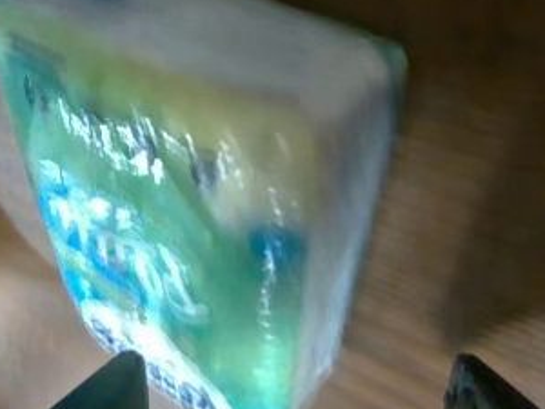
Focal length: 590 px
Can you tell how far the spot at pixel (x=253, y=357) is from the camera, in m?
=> Looks like 0.084 metres.
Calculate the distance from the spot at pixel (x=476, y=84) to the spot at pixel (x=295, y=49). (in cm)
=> Straight line: 2.3 centimetres.
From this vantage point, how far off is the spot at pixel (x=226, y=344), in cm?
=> Roughly 8.6 centimetres.
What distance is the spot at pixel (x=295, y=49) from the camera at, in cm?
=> Roughly 7.0 centimetres.
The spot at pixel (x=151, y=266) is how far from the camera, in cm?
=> Approximately 8.5 centimetres.
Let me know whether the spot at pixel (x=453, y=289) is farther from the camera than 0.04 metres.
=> Yes
